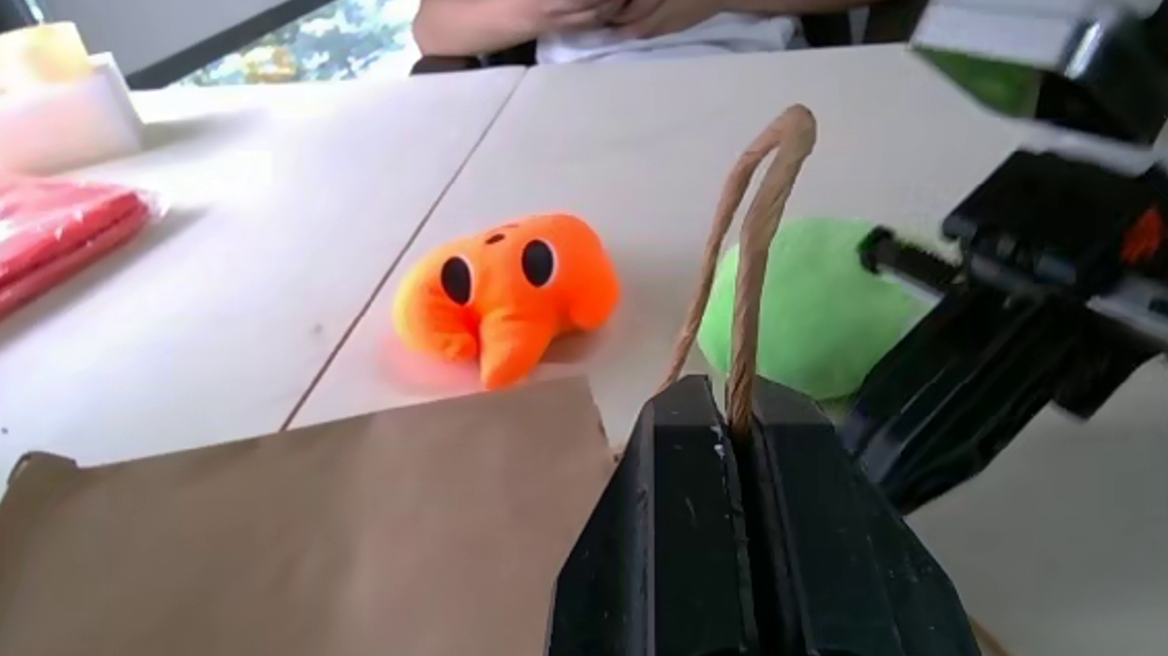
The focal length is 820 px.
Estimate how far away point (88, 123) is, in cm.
58.7
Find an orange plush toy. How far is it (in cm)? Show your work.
Pixel: (491, 296)
Edge pixels: (413, 347), (603, 251)
Apparent size = sqrt((603 - 413)^2 + (347 - 251)^2) = 213 px
True size ≈ 8.9 cm
Distance = focal length * true size / apparent size = 820 * 8.9 / 213 = 34.3 cm
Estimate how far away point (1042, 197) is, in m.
0.189
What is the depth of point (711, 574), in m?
0.062
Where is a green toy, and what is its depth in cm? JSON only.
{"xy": [831, 317], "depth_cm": 28.9}
